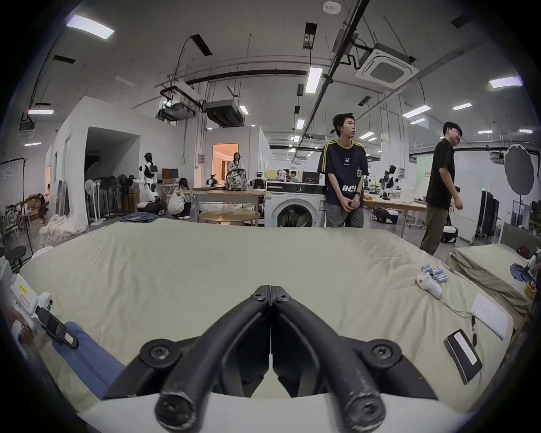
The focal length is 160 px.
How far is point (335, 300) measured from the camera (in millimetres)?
369

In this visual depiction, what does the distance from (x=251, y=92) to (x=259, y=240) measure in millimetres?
7872

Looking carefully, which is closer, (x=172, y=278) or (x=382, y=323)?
(x=382, y=323)

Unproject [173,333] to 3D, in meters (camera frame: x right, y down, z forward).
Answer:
(-0.202, 0.246, 0.237)

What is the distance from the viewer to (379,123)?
5368 millimetres

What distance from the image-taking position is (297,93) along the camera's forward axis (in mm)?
6076

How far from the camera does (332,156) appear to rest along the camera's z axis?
50.41 inches

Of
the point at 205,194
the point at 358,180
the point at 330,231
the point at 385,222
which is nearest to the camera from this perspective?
the point at 330,231

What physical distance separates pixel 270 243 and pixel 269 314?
0.659 meters

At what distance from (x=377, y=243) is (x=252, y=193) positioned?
46.66 inches

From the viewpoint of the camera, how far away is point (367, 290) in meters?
0.388

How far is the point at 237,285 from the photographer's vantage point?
16.92 inches

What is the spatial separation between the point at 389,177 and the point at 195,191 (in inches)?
172.55

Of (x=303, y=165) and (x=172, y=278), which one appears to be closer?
(x=172, y=278)

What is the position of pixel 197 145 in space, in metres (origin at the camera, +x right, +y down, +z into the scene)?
(-2.886, -2.852, 5.569)

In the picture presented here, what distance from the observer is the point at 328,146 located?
1.299 metres

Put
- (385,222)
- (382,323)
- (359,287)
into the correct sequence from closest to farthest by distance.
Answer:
(382,323) < (359,287) < (385,222)

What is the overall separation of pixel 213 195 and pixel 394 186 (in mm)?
4183

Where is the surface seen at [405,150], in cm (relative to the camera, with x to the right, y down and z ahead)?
(549.6, -269.9, 463.0)

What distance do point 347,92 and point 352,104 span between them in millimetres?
1203

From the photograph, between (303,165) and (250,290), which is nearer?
(250,290)

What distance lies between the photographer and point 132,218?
0.866 meters

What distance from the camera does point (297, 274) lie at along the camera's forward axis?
0.501 m
